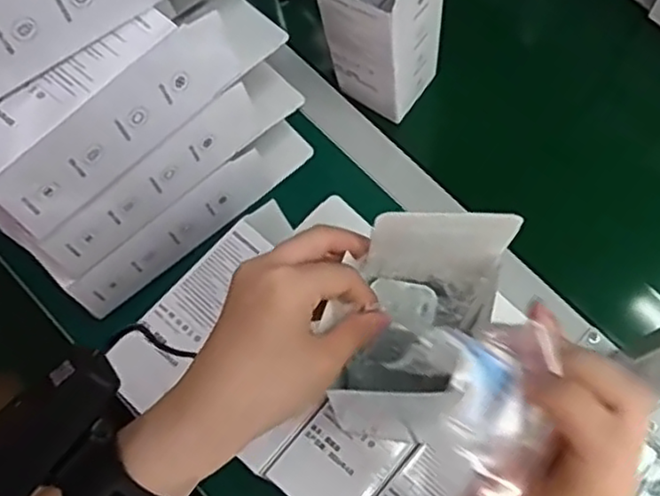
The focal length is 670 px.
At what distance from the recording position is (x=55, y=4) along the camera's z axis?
430mm

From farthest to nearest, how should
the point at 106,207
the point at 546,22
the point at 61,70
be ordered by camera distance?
the point at 546,22
the point at 106,207
the point at 61,70

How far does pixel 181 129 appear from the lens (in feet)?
1.738

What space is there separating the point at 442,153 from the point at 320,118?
0.402 m

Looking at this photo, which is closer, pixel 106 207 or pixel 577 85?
pixel 106 207

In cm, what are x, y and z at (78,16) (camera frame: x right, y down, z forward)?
(-15.4, -14.3, 44.4)

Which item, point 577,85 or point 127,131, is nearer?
point 127,131

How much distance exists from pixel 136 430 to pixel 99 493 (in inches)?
1.19

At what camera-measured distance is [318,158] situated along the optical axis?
2.188ft

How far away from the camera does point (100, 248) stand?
551 mm

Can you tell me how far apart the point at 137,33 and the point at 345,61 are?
21.6 cm

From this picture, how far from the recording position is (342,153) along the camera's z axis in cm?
66.4

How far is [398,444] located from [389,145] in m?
0.309

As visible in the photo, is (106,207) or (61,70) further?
(106,207)

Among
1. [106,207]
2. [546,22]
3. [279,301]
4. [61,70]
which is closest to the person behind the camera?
[279,301]

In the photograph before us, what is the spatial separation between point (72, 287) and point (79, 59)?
0.193 m

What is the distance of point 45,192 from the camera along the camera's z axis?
0.467 m

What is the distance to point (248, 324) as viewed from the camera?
308 mm

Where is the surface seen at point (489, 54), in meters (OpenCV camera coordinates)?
(0.221, -0.265, 0.914)

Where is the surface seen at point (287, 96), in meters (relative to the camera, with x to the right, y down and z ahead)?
(-0.034, -0.131, 0.598)

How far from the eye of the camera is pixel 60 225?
1.640 feet

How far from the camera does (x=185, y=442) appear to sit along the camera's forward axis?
313 mm

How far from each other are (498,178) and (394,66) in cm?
44.9
